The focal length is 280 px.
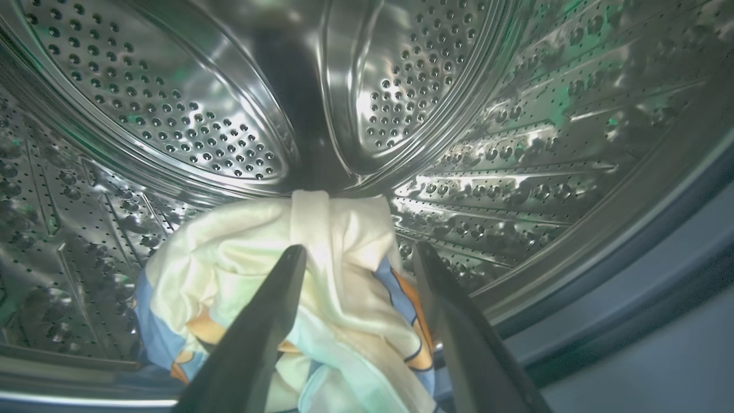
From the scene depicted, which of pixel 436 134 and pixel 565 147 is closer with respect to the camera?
pixel 565 147

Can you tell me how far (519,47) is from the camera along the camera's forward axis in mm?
293

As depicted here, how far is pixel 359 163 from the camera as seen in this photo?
391mm

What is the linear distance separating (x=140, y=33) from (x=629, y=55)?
1.365 ft

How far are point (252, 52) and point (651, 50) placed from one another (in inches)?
12.93

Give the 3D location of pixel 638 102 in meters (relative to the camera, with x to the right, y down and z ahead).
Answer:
(0.195, -0.082, 0.192)

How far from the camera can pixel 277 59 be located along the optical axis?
288mm

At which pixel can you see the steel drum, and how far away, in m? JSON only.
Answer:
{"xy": [171, 127], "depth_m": 0.321}

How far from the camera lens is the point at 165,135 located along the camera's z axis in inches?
12.76

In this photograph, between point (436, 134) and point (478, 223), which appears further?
point (436, 134)

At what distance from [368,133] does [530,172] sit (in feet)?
0.650

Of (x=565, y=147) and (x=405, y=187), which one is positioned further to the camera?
(x=405, y=187)

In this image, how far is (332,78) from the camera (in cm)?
31.2

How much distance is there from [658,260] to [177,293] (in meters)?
0.180

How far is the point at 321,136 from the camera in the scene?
354mm

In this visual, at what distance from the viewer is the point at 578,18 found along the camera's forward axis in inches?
9.02

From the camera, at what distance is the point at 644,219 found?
95 mm

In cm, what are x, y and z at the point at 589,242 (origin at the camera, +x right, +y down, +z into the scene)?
(9.2, 1.0, 11.3)
